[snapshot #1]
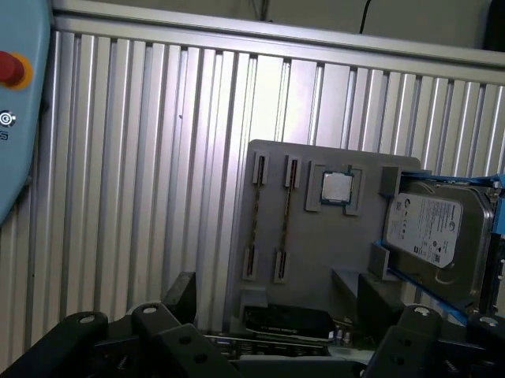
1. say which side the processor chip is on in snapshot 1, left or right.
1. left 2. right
2
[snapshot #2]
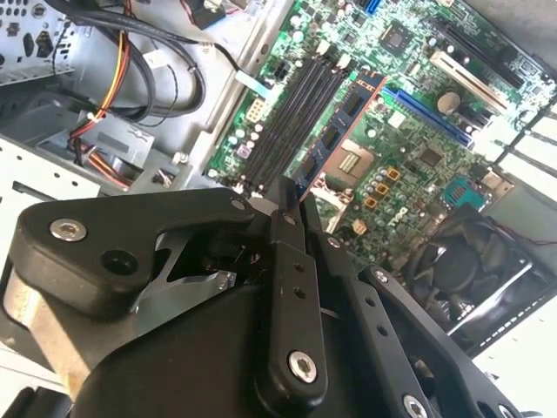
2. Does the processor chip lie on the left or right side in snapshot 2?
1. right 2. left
1
